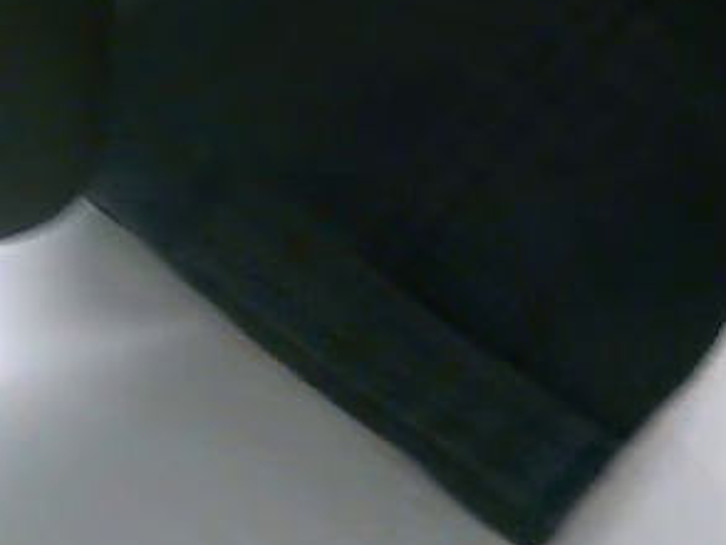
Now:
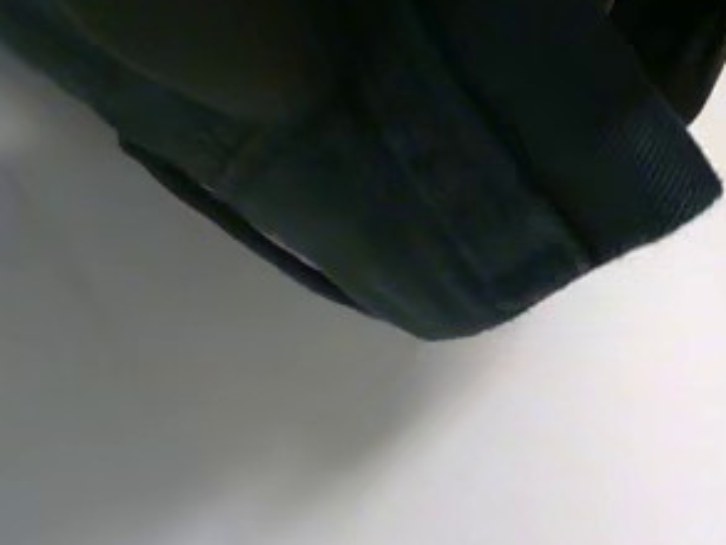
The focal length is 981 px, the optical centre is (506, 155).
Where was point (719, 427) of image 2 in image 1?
out of view
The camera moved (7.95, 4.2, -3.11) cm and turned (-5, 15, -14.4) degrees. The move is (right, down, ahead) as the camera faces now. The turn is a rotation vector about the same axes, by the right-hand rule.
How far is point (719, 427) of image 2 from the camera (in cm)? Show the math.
Match in image 1: out of view, so can't triangulate
Depth by eye ≈ 31.8 cm
